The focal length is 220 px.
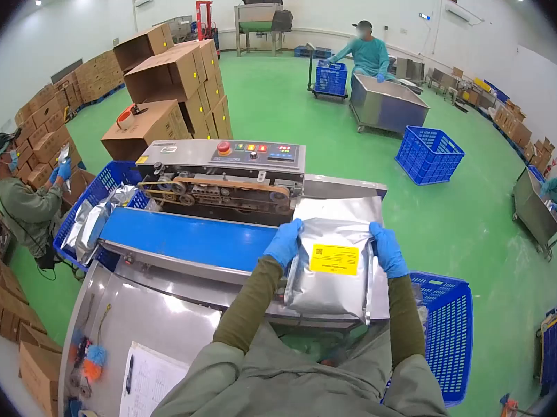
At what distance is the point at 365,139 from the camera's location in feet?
7.205

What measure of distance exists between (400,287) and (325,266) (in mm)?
175

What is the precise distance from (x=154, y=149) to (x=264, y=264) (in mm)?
562

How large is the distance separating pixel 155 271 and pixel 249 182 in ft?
1.552

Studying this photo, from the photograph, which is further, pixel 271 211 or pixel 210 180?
pixel 271 211

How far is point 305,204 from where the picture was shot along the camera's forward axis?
0.564 m

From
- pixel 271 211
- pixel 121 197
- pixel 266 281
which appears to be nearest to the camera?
pixel 266 281

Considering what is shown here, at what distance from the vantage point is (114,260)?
635 millimetres

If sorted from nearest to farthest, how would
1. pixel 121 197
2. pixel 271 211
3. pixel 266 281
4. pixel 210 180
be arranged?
pixel 266 281
pixel 210 180
pixel 271 211
pixel 121 197

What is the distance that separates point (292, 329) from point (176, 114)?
1242mm

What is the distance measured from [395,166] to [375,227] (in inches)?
70.72

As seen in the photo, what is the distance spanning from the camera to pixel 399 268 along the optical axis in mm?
396

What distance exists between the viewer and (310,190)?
2.962ft

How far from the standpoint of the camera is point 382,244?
42.6cm

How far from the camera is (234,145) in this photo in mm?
618

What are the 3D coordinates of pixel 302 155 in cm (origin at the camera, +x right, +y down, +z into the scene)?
(6.9, -15.2, 59.9)

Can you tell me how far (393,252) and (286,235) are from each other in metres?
0.237

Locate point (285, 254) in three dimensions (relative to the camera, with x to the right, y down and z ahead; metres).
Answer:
(0.014, 0.097, 0.441)

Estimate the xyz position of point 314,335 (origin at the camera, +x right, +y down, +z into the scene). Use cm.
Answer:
(17.2, 61.6, 89.9)

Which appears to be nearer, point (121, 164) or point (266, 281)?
point (266, 281)

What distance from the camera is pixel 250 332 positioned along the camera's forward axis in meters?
0.355

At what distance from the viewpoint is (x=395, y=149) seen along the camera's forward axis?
2025 mm
